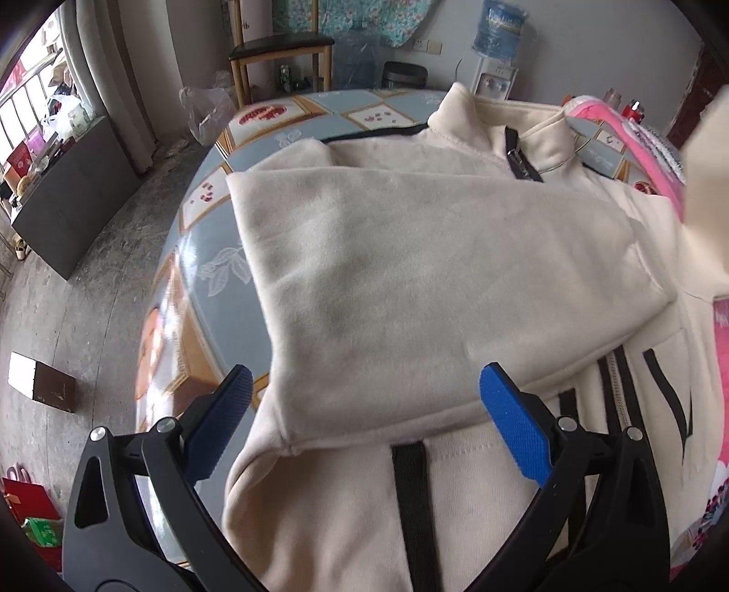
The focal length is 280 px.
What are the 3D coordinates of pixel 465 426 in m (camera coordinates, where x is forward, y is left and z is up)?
(0.120, -0.049, -0.068)

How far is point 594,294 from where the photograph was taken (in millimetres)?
160

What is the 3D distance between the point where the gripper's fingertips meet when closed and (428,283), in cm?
6.1

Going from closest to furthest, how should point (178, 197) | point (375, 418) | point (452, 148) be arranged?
point (375, 418), point (452, 148), point (178, 197)

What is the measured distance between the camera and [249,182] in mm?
184

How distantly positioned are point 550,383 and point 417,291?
0.10 meters

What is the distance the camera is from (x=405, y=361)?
0.13 meters

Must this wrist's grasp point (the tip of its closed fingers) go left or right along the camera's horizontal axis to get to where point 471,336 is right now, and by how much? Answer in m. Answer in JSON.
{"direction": "right", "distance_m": 0.056}

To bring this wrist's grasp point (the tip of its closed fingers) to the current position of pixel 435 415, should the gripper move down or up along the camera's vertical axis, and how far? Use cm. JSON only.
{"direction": "down", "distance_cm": 2.3}

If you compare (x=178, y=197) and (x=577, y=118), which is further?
(x=178, y=197)

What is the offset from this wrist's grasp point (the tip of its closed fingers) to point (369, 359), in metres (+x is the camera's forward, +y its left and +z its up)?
(-0.002, -0.002, 0.002)

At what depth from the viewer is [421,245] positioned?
0.17m

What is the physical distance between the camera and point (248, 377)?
0.343 ft

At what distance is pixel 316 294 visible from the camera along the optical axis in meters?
0.14

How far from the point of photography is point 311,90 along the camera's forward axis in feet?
4.30

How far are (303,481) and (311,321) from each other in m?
0.08

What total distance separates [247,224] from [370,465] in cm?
16.3

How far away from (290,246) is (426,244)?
8.6 cm

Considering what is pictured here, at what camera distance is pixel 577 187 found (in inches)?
9.41

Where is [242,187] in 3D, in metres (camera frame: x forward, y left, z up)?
(0.183, 0.092, 0.075)

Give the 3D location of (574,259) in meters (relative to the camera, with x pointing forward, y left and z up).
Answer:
(0.174, -0.163, 0.024)

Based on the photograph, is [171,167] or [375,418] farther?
[171,167]

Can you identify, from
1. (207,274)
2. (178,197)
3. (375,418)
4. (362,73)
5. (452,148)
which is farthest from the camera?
(362,73)

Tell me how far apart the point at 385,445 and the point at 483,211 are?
16.9 cm

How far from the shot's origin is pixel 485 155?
23.4 centimetres

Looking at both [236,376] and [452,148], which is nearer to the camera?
[236,376]

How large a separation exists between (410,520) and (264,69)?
1.74m
